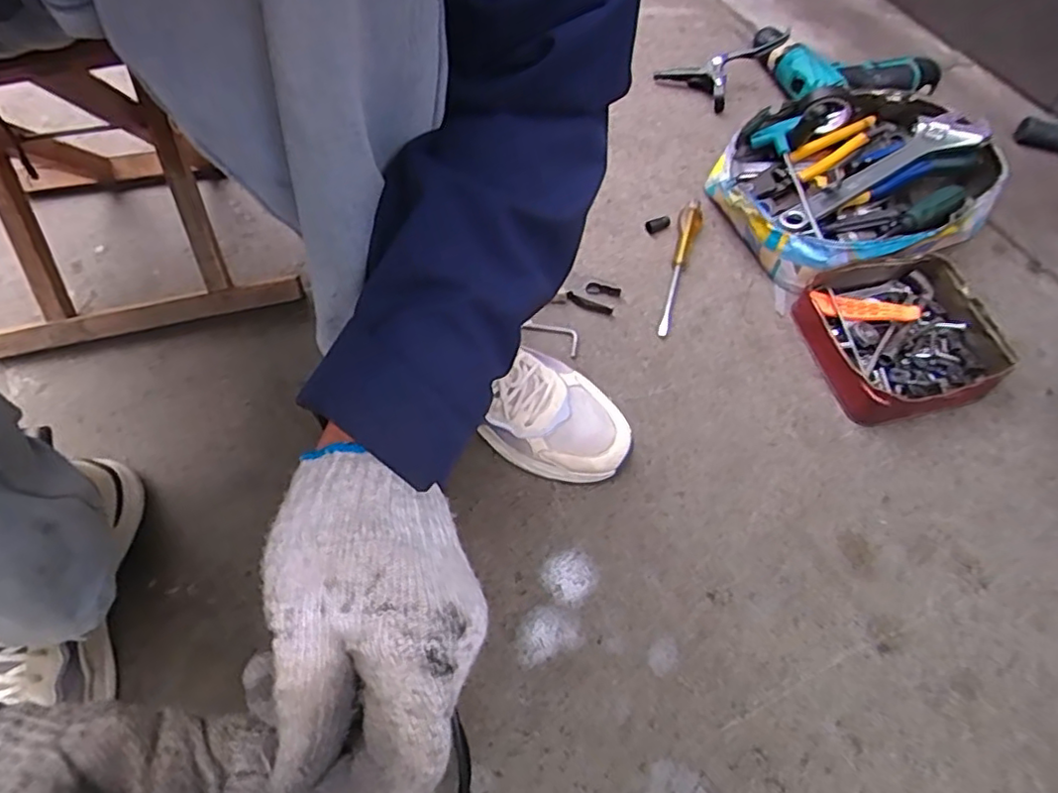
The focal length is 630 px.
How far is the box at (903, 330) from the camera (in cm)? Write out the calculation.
Endpoints: (863, 263), (943, 410)
True span ≈ 16.9 cm
Span in the image = √((943 - 863)² + (410 - 263)²) = 167 px
Distance = focal length · true span / span in the image = 630 · 16.9 / 167 = 63.8 cm
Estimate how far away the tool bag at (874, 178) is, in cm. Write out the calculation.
Endpoints: (722, 214), (991, 134)
True span ≈ 32.8 cm
Span in the image = √((991 - 722)² + (214 - 134)²) = 281 px
Distance = focal length · true span / span in the image = 630 · 32.8 / 281 = 73.5 cm
